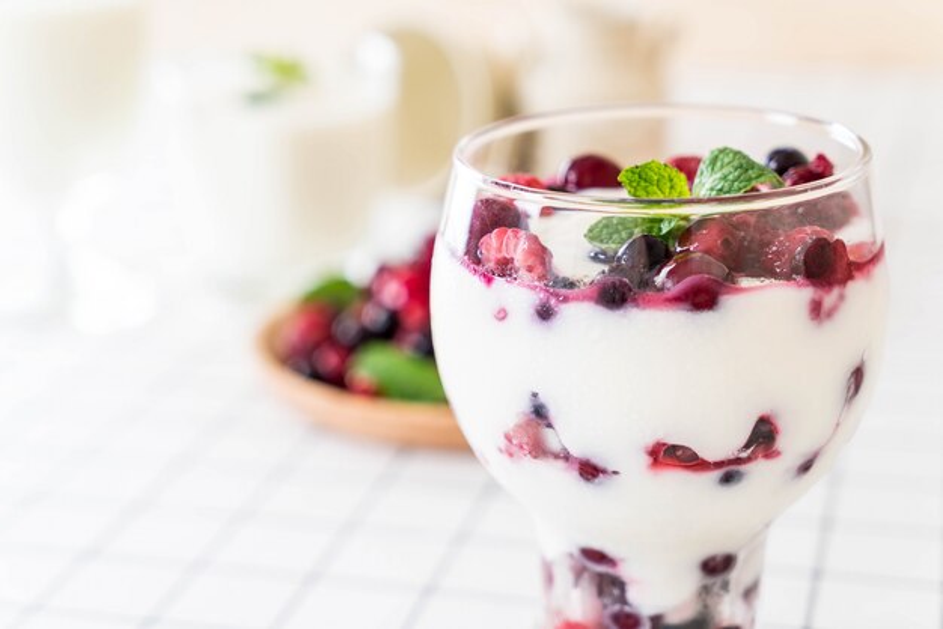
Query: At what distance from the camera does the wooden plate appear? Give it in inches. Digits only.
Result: 23.8
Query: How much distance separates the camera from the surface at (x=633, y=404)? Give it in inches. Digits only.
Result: 16.4
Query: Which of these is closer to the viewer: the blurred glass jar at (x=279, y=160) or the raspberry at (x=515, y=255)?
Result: raspberry
